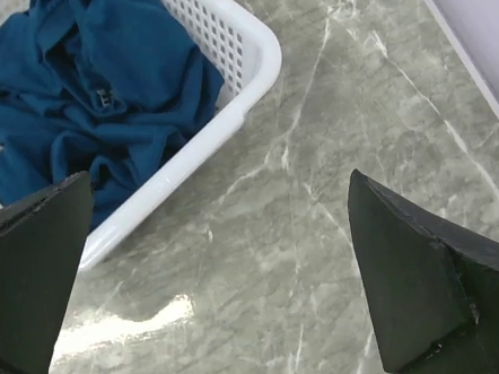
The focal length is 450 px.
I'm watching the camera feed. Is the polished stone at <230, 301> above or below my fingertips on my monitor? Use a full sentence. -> The polished stone at <230, 301> appears below the fingertips in the picture.
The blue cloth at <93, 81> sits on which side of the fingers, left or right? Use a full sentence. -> For alignment with the blue cloth at <93, 81>, the direction of travel is left.
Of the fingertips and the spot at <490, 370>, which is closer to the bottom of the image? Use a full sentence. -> The spot at <490, 370> is closer to the bottom edge than the fingertips.
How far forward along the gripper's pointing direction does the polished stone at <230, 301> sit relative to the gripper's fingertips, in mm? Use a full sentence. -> The forward distance from the fingertips along the tool axis to the polished stone at <230, 301> is 39 millimetres.
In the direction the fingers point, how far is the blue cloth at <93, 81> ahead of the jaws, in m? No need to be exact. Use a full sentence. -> The remaining forward travel before the fingers are even with the blue cloth at <93, 81> is 0.20 metres.
